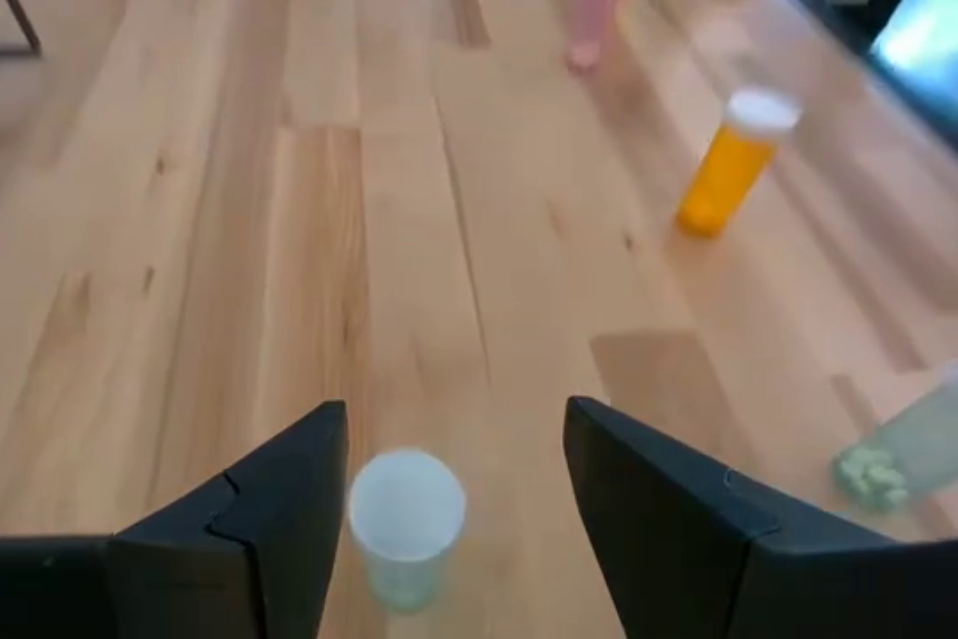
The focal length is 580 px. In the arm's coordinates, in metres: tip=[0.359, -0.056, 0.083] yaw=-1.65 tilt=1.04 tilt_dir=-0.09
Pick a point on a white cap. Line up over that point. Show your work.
White cap: at (407, 524)
Where the gripper would land: (443, 491)
Error right in the image ≈ -0.008 m
Error up in the image ≈ -0.008 m
Image right, in the arm's axes = (cos(yaw), sin(yaw)) = (cos(-1.65), sin(-1.65)) = (-0.079, -0.997)
Image up, in the arm's axes = (-sin(yaw), cos(yaw)) = (0.997, -0.079)
Move = error right × image right + error up × image up = -0.008 × (-0.079, -0.997) + (-0.008) × (0.997, -0.079) = (-0.007, 0.009) m
Target = tip + move = (0.359, -0.056) + (-0.007, 0.009) = (0.352, -0.047) m
Distance to move = √((-0.007)² + 0.009²) = 0.011 m
Already lined up (within 0.02 m)? 0.011 < 0.02, so yes
